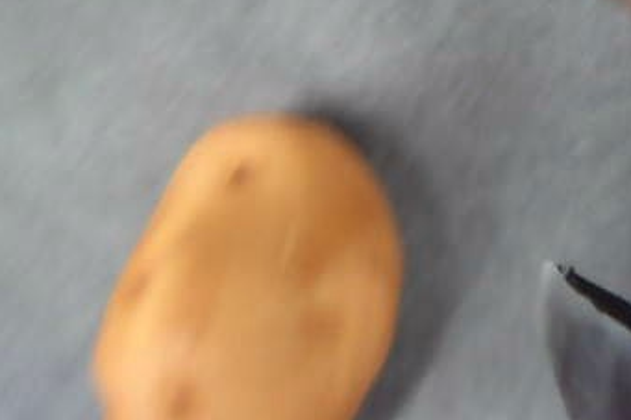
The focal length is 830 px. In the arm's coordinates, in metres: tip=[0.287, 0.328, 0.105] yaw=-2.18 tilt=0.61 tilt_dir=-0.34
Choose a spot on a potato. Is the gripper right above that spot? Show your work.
Potato: at (250, 313)
Spot straight below the gripper: (300, 288)
Offset right in the picture: about -0.010 m
Offset up in the picture: about -0.005 m
Picture right, in the arm's axes = (cos(yaw), sin(yaw)) = (cos(-2.18), sin(-2.18)) = (-0.572, -0.820)
Picture up, in the arm's axes = (-sin(yaw), cos(yaw)) = (0.820, -0.572)
Move = offset right * picture right + offset up * picture up = -0.010 * (-0.572, -0.820) + (-0.005) * (0.820, -0.572) = (0.002, 0.011) m
New position = tip + move = (0.287, 0.328) + (0.002, 0.011) = (0.289, 0.339) m
Length of the move = sqrt(0.002^2 + 0.011^2) = 0.011 m
Lined up (within 0.02 m)? 0.011 < 0.02, so yes
